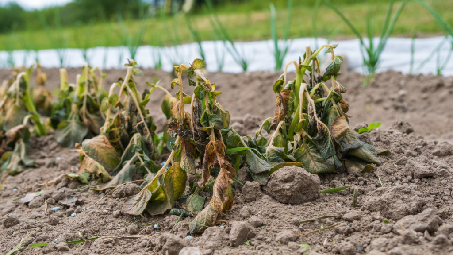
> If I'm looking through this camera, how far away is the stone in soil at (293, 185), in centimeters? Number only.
63.8
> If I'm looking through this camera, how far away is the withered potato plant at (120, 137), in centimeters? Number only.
82.0
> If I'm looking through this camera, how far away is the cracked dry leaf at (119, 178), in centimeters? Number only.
75.7
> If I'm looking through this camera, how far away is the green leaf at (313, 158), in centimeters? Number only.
68.7
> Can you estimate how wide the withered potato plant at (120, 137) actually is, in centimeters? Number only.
15.9
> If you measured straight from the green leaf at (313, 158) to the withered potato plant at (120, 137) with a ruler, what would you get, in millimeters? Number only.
352
